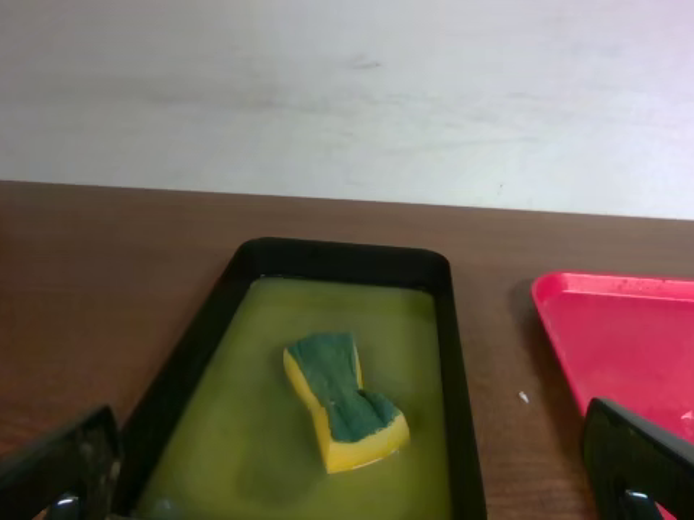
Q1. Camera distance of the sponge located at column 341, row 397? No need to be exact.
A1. 0.29 m

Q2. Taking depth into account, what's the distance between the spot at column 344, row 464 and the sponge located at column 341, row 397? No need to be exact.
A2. 0.04 m

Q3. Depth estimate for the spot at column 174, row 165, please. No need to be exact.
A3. 0.62 m

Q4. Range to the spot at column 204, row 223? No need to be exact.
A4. 0.56 m

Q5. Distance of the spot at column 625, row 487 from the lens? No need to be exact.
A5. 0.08 m

